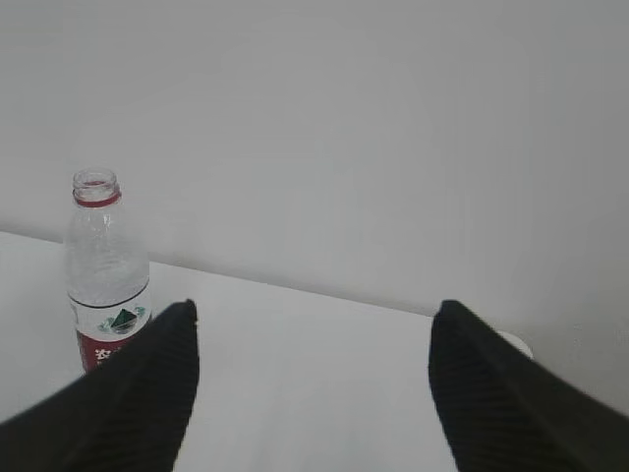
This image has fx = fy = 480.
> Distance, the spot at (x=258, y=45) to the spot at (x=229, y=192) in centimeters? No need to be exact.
17
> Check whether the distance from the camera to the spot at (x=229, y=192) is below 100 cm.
Yes.
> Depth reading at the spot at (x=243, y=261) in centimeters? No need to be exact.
61
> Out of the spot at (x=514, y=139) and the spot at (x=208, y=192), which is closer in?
spot at (x=514, y=139)
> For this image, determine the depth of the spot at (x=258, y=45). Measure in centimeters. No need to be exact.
46
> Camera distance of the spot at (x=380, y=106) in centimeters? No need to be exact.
47
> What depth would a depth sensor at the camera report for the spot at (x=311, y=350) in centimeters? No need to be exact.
52
